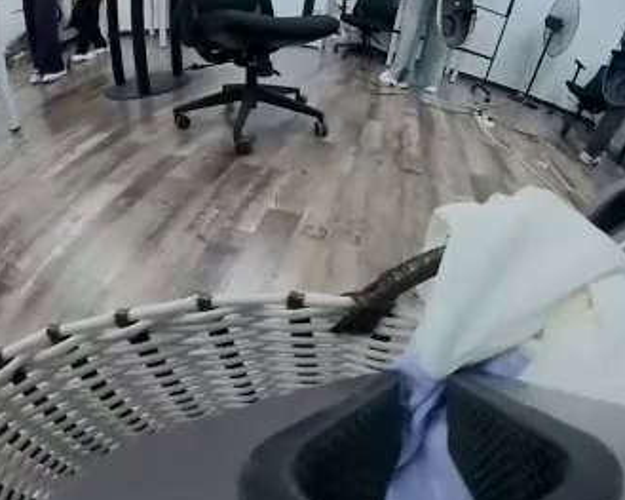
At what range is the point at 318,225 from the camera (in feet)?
2.648

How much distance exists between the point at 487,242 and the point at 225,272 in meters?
0.652

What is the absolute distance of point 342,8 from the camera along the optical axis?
2559 mm

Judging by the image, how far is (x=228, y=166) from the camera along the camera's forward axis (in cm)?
101.4

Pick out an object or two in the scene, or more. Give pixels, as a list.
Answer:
- pale blue strip [430, 438]

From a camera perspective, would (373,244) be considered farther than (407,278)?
Yes

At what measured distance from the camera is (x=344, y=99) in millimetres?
1609

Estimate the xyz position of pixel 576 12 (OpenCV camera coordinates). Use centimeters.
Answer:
(257.3, -266.4, 159.9)

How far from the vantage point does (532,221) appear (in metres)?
0.088

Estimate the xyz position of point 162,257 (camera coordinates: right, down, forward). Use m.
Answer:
(-0.368, 0.020, 0.719)

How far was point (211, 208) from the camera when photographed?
0.851 metres

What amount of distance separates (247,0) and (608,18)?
4.189 m

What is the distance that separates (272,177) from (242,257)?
355mm

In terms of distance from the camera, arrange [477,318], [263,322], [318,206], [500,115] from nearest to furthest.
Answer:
[477,318] < [263,322] < [318,206] < [500,115]

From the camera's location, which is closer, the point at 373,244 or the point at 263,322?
the point at 263,322

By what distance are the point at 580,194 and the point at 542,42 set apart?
286.9cm

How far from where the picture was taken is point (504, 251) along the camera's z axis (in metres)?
0.092

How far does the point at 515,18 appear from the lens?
7.088 ft
